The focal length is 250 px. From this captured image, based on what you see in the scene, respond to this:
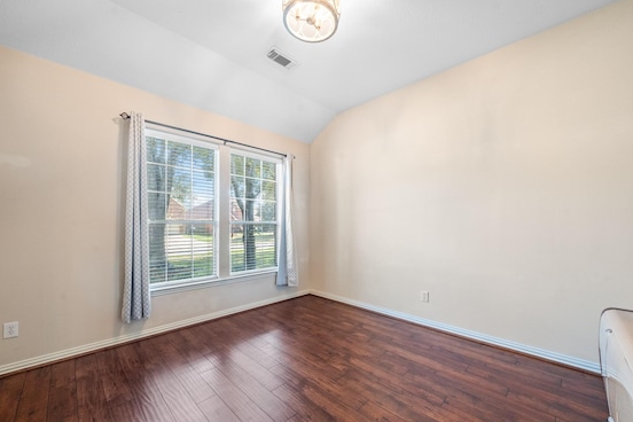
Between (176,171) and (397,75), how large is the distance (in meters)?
2.72

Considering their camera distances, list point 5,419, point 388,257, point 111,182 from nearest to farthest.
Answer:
point 5,419 → point 111,182 → point 388,257

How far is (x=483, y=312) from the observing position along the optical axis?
2.41m

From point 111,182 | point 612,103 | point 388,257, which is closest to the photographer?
point 612,103

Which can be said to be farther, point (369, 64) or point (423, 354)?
point (369, 64)

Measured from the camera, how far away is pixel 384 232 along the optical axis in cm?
325

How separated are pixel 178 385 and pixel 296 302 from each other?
2060 millimetres

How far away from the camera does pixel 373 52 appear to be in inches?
100

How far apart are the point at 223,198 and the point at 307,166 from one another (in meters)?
1.55

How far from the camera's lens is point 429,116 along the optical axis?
288cm

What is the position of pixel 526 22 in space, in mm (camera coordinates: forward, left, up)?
(2144, -1754, 1555)

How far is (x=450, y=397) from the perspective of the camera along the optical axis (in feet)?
5.29

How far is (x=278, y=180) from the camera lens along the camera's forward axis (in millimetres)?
3935

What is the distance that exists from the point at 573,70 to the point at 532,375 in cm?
245

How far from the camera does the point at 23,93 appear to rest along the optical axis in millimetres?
2125

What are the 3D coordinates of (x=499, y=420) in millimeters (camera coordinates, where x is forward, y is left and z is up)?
(1408, -1085, -1243)

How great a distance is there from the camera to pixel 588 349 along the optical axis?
188 centimetres

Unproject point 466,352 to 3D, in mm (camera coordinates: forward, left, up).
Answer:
(2193, -1359, -1289)

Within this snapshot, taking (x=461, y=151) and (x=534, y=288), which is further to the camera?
(x=461, y=151)

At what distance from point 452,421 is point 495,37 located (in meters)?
3.04

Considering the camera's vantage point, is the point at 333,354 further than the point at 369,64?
No

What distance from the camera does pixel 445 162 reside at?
2.74 m

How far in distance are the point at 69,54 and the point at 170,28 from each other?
86 centimetres
